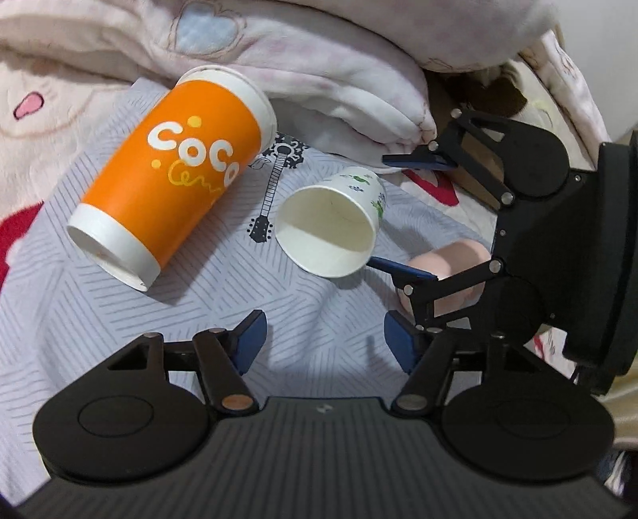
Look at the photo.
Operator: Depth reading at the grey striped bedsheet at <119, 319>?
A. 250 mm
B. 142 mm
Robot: B
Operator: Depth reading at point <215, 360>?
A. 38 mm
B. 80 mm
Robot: B
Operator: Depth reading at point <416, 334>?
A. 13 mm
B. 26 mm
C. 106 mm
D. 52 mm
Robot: C
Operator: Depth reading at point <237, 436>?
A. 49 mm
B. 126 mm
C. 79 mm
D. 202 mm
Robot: A
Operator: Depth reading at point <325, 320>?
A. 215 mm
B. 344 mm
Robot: A
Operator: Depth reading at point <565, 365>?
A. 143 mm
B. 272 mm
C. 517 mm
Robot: C
